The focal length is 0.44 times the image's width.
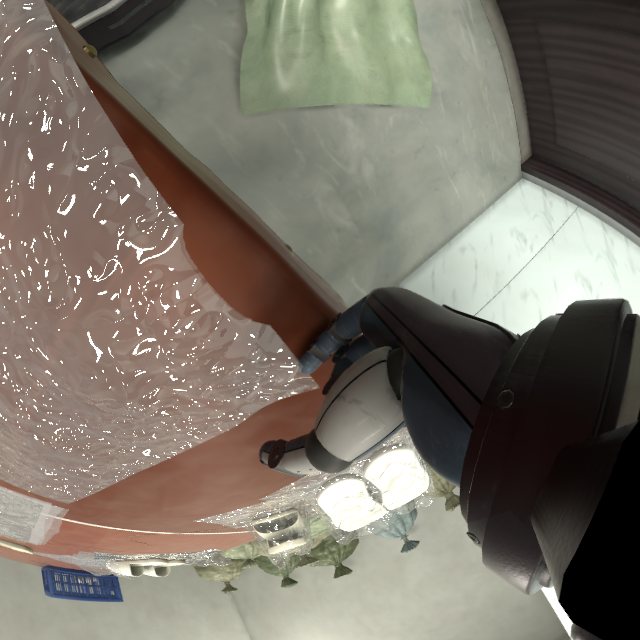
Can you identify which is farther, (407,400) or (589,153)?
(589,153)

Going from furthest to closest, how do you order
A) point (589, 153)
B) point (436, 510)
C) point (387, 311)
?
point (436, 510) > point (589, 153) > point (387, 311)

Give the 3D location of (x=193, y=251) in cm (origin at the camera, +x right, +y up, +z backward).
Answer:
(-5.3, 2.9, -10.7)

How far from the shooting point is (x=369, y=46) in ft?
1.54

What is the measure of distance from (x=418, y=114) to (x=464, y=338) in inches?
36.30

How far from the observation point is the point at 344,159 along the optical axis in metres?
0.70

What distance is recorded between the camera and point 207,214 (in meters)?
0.10

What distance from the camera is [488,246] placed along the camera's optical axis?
96.3cm

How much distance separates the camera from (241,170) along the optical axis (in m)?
0.62

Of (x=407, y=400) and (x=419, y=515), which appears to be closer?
(x=407, y=400)

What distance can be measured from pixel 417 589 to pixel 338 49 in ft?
10.58

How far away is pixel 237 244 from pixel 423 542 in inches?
104.55

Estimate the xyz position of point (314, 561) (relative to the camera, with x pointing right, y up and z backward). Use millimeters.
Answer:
(-37, -1641, -1420)

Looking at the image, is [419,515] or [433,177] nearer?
[433,177]

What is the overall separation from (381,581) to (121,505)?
8.700 ft

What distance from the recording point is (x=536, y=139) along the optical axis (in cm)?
81.8

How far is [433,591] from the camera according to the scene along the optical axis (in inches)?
56.00

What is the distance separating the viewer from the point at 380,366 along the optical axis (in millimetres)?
76

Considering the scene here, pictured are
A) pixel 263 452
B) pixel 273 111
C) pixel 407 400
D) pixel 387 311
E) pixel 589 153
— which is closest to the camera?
pixel 407 400

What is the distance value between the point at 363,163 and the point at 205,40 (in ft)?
1.81

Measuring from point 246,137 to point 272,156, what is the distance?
0.09 metres

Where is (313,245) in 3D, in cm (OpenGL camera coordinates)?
(-2.0, 23.0, -85.0)

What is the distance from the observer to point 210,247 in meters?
0.11
